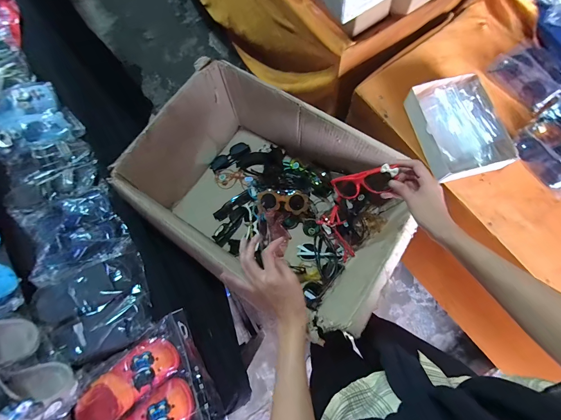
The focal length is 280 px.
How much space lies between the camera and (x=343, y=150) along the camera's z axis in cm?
63.1

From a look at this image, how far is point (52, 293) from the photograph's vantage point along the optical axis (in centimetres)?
57.1

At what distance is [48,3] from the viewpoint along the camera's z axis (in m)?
0.93

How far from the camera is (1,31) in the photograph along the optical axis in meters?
0.72

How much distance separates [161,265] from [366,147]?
498mm

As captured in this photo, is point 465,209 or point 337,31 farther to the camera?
point 337,31

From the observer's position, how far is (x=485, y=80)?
2.092ft

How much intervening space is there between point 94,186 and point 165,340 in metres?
0.35

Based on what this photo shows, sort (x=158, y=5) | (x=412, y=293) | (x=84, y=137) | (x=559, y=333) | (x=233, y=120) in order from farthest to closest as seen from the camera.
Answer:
(x=158, y=5), (x=412, y=293), (x=233, y=120), (x=84, y=137), (x=559, y=333)

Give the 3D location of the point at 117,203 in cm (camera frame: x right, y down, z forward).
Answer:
(-34.1, -1.4, 60.7)

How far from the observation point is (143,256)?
0.59 m

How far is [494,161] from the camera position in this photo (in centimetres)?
54.1

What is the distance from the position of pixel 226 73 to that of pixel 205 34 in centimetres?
121.4

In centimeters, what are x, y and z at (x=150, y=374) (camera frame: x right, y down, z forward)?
(-22.5, 28.5, 50.5)

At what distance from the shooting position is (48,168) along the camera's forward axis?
0.61 m

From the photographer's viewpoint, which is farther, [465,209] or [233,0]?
[233,0]

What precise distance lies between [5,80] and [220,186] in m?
0.54

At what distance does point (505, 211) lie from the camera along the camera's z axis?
55.0 centimetres

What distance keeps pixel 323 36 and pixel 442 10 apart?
0.33 m

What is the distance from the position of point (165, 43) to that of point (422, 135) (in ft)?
5.18

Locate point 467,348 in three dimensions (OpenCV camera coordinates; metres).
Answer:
(0.753, 0.556, 1.102)

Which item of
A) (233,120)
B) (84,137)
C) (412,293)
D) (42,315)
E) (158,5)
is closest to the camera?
(42,315)

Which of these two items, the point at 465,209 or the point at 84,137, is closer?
the point at 465,209
